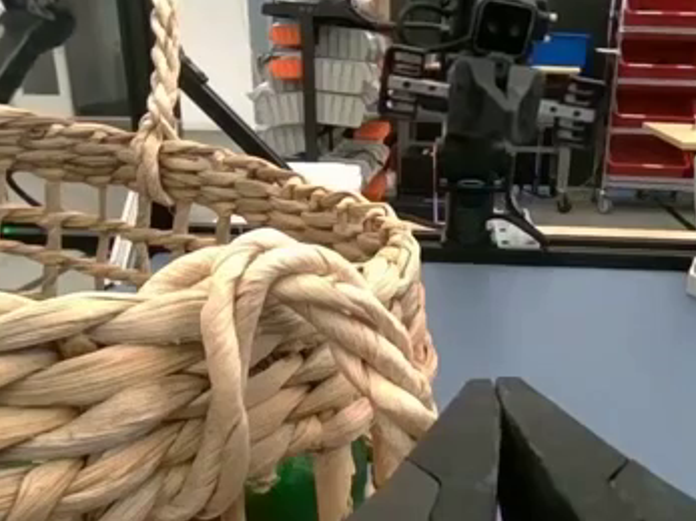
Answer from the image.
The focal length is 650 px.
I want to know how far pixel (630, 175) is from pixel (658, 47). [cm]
About 90.5 cm, straight-line.

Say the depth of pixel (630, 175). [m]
Close to 4.510 m.

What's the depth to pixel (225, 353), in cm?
Approximately 10.7 cm.

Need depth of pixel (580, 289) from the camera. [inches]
Looks like 25.8 in.

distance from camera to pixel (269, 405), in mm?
Approximately 122 mm.

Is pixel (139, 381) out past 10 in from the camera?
Nope

